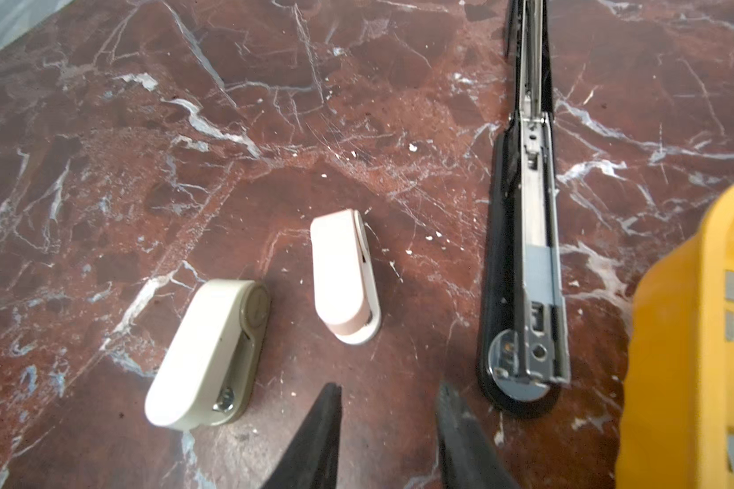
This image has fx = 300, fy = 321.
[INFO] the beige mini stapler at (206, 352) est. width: 4 centimeters
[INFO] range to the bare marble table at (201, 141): 24 centimeters
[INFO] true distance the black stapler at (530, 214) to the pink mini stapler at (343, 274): 9 centimeters
